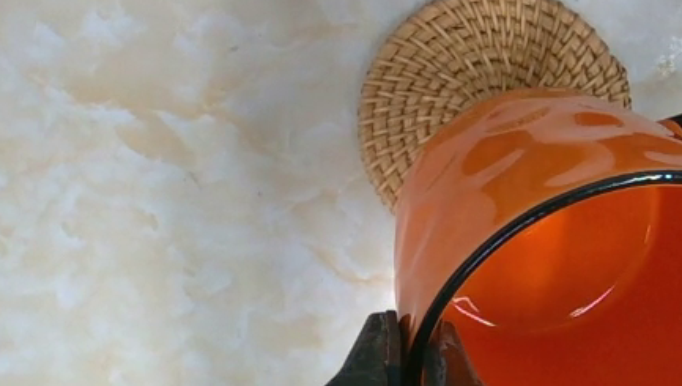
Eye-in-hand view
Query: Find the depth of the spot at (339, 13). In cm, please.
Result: 24.7 cm
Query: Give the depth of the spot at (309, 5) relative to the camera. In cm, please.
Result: 24.7 cm
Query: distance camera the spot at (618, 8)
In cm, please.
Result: 24.0 cm
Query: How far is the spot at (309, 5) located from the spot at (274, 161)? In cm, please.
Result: 5.7 cm
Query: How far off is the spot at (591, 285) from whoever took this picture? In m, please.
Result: 0.193 m
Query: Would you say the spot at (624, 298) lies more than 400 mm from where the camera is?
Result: No
